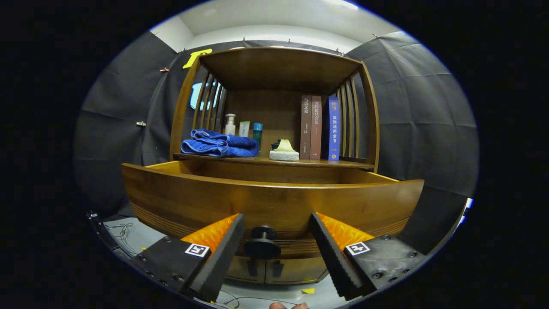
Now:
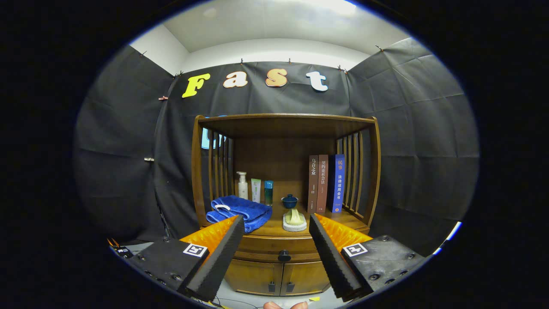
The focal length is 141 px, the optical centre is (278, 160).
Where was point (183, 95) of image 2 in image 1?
[184, 66]
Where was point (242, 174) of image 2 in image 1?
[230, 115]
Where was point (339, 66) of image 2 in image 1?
[337, 49]
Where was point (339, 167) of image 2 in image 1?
[333, 107]
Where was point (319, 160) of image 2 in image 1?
[312, 100]
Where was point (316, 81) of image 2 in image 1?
hidden
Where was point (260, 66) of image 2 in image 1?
[261, 43]
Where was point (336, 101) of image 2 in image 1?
hidden
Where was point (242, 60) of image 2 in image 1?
[244, 38]
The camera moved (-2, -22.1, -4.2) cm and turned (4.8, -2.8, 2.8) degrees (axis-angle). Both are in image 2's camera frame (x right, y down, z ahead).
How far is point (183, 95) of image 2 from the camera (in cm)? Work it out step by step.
Same point in image 1: (184, 66)
Lens distortion: too large to triangulate
Depth ≈ 100.0 cm
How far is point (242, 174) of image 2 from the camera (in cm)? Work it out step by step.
Same point in image 1: (230, 115)
Lens distortion: too large to triangulate
Depth ≈ 59.4 cm
